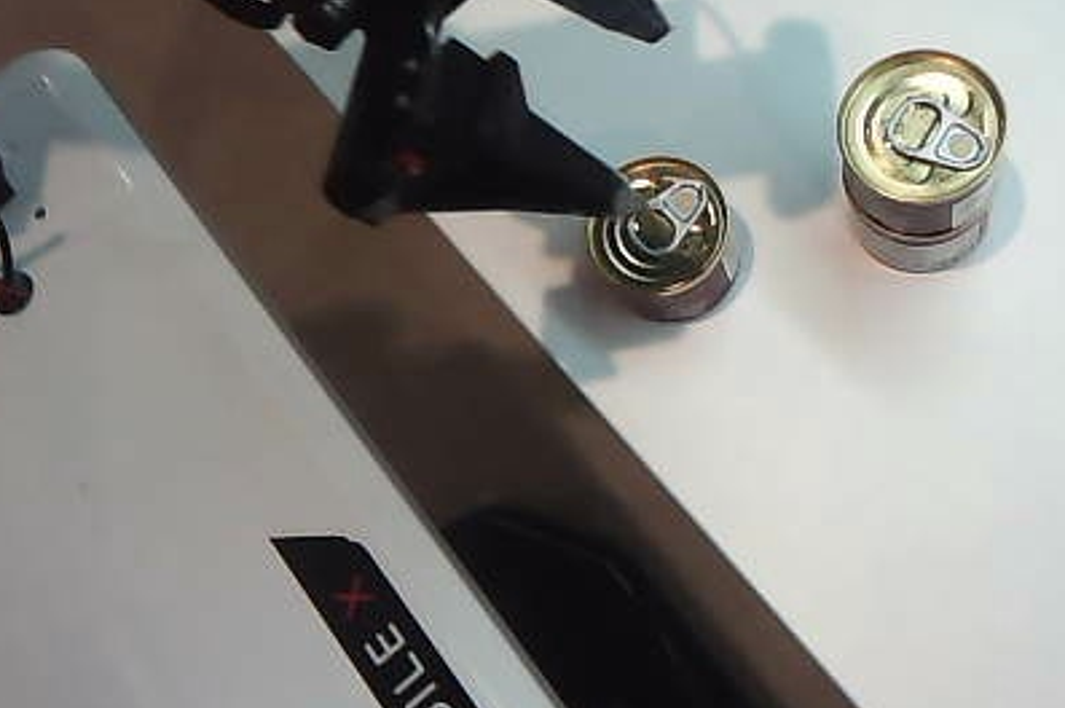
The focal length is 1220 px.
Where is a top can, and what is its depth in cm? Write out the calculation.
Location: (921, 116)
Endpoints: (921, 52), (921, 234)
Span in pixels = 234 - 52 = 182 px
Actual span ~ 6.0 cm
Distance from the camera = focal length * actual span / span in pixels = 1220 * 6.0 / 182 = 40.2 cm
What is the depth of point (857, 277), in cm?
45.8
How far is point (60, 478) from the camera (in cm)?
49.4
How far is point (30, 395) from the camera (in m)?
0.51
